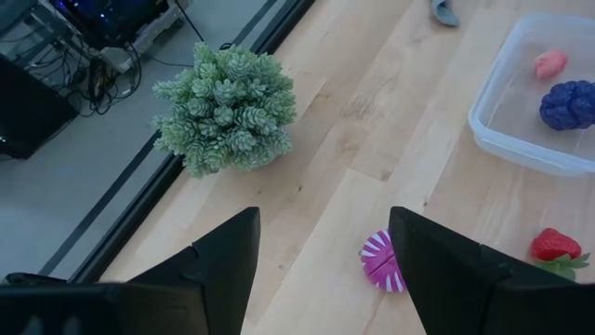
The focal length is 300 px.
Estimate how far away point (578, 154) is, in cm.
29.3
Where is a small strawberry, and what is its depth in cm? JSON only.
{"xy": [554, 247], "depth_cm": 24.1}
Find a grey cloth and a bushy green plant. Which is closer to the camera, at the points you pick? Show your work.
Grey cloth: pixel (444, 17), depth: about 41.0 cm
Bushy green plant: pixel (228, 117), depth: about 27.3 cm
Compare the depths: 27.3 < 41.0
Answer: bushy green plant
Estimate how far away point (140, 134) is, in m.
1.849
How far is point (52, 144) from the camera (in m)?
2.024
